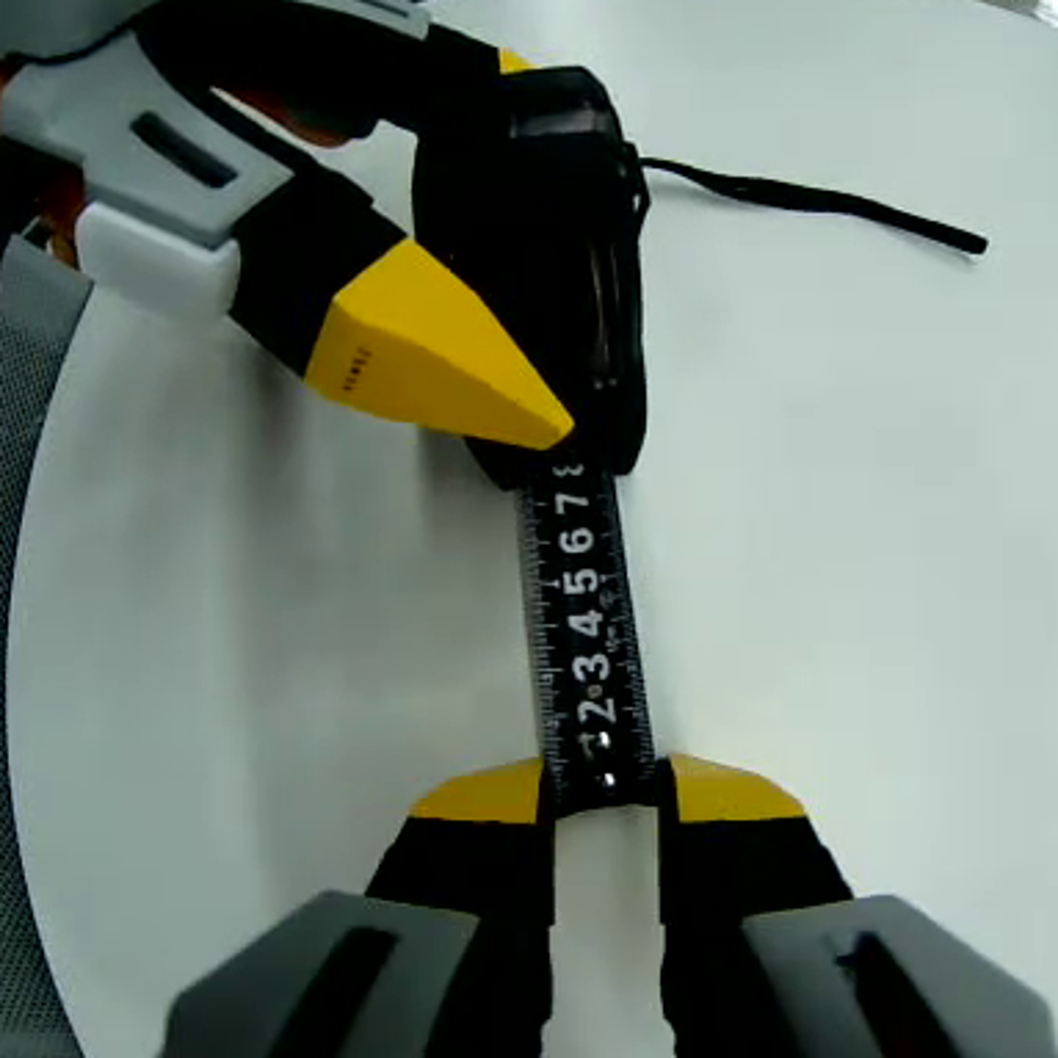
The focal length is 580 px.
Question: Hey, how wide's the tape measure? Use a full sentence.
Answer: The real-world width of the tape measure is close to 2.2 centimetres.

